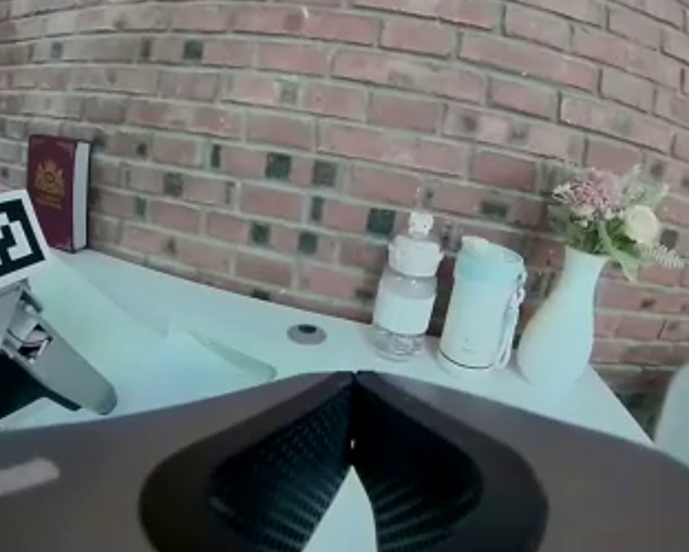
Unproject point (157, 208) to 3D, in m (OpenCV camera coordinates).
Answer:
(-0.340, -0.112, 0.552)

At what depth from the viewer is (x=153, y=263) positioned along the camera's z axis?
0.592 m

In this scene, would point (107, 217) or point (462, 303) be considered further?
point (107, 217)

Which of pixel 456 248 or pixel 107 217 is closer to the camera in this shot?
pixel 456 248

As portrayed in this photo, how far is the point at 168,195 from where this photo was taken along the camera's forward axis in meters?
0.540

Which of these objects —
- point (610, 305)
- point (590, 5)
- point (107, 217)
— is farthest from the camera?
point (107, 217)

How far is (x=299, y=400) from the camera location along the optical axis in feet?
0.300

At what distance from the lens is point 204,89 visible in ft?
1.533

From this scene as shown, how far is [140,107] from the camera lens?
0.489m

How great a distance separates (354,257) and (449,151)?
0.223m

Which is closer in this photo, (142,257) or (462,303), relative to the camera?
(462,303)

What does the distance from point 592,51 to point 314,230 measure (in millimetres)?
537

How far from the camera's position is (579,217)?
35.0cm

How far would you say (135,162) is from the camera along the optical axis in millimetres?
527

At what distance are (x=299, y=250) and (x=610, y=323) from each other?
1.906ft

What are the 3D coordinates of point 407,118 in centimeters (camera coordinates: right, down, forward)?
(9.4, -23.1, 44.9)

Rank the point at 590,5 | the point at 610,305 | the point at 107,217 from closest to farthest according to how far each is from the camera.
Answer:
1. the point at 590,5
2. the point at 610,305
3. the point at 107,217

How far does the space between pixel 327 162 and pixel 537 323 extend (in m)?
0.384

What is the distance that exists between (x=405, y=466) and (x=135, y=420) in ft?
0.226

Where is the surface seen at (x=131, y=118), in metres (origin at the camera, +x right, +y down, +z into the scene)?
(-0.390, -0.269, 0.498)

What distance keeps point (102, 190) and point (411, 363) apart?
635mm

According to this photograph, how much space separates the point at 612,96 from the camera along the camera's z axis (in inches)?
15.24

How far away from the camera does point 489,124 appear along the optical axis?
1.430 ft
